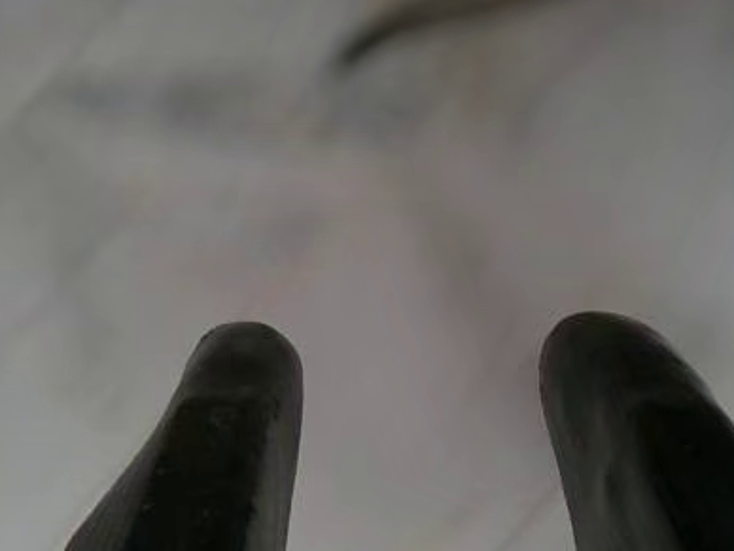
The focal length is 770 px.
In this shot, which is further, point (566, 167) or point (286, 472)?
point (566, 167)

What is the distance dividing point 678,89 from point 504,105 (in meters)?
0.19

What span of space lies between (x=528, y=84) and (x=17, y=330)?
593mm

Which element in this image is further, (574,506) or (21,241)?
(21,241)

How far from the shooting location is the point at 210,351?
0.299 ft

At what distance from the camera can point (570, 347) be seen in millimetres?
98

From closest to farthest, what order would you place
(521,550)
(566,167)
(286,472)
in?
(286,472)
(521,550)
(566,167)

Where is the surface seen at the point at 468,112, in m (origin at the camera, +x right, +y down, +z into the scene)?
(0.106, -0.171, 0.817)

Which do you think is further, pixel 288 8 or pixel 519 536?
pixel 288 8

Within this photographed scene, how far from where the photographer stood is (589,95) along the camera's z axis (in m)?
0.82

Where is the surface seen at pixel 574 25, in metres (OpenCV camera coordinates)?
(0.224, -0.270, 0.843)

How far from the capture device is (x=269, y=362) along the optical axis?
0.09 metres

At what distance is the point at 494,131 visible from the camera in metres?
0.81

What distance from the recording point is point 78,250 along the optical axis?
0.80m

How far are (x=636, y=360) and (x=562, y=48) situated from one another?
811mm

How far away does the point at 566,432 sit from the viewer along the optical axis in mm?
93

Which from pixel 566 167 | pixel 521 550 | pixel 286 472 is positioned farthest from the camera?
pixel 566 167

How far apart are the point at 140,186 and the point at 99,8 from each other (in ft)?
0.72

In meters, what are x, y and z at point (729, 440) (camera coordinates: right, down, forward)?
(0.034, 0.016, 0.071)

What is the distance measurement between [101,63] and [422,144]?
1.196 feet

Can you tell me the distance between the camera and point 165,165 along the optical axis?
81.7cm

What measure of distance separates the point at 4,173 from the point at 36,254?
10.1 centimetres

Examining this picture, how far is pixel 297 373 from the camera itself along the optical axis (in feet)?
0.32
